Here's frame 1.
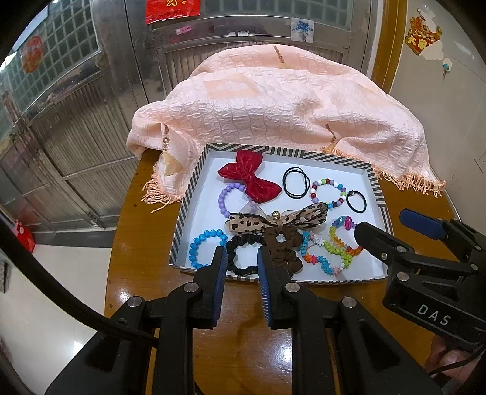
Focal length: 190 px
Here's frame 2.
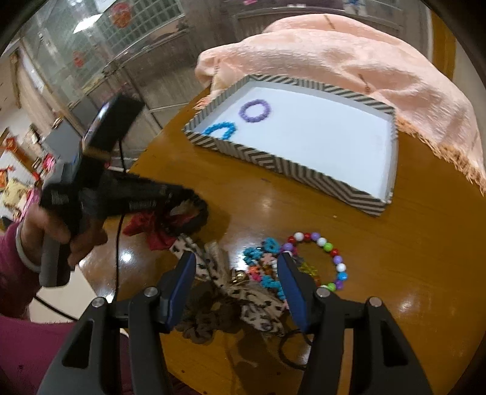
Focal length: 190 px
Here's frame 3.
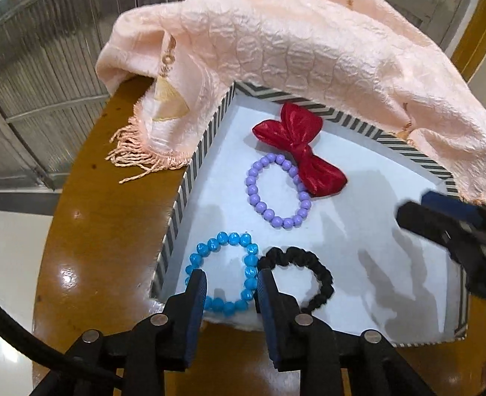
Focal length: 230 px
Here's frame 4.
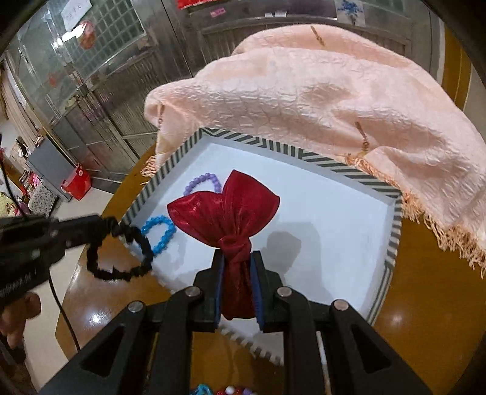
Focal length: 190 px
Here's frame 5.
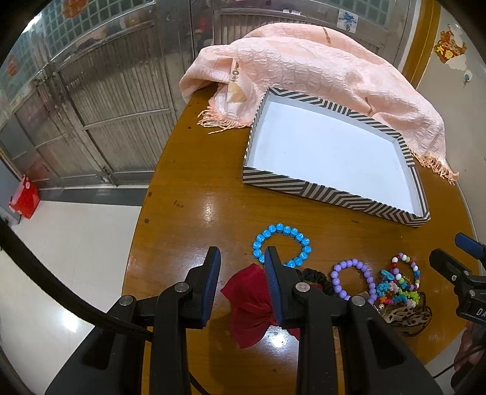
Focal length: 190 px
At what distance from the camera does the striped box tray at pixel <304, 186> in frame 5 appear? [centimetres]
Around 21.9 cm
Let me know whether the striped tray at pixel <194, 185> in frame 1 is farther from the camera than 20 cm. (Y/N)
Y
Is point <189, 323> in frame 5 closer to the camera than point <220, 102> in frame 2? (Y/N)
Y
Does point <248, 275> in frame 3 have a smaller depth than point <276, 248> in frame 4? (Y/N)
Y
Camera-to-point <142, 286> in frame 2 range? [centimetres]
Around 21.3 cm
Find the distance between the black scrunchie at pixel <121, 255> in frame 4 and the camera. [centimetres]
Around 25.3 cm
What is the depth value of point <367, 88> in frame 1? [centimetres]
Around 34.4 cm
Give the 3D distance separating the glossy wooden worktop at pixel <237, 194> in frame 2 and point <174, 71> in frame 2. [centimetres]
Around 92.7 cm
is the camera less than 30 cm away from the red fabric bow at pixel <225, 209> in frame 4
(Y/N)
Y
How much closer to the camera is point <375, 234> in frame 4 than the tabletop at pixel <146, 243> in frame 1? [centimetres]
8.9 cm
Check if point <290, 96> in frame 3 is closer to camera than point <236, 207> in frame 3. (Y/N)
N
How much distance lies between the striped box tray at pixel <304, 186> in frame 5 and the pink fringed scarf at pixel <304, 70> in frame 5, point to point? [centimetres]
Around 26.0 cm
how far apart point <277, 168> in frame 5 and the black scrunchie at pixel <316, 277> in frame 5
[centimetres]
Around 15.8 cm
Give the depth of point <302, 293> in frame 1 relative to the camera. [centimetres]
Around 7.0 cm
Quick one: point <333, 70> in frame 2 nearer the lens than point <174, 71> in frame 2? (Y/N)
Y
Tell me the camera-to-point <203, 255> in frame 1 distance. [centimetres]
Around 25.3 cm
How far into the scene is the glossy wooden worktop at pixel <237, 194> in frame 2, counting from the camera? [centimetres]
Around 24.4 cm
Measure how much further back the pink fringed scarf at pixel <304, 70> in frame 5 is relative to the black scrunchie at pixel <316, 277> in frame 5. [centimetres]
Around 10.4 cm
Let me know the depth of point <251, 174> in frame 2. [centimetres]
Around 25.5 cm
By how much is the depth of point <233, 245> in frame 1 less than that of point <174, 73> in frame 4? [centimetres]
29.1 cm
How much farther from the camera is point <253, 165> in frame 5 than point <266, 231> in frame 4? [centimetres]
4.6 cm
